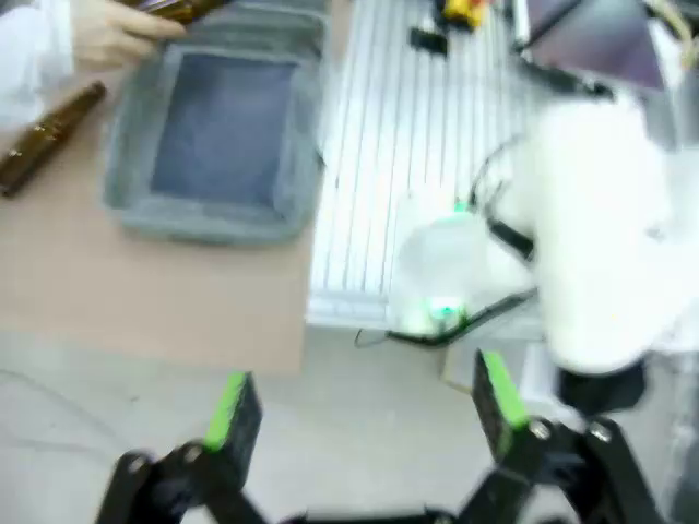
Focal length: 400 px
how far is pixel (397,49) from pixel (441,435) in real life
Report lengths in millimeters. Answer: 1242 mm
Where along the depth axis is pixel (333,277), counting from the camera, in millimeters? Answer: 619 mm
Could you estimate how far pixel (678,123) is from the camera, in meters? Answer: 0.696 m
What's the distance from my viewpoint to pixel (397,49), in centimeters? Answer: 67.1 cm
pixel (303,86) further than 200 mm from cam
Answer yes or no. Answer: yes
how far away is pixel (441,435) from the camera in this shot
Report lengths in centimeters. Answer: 133.1 cm
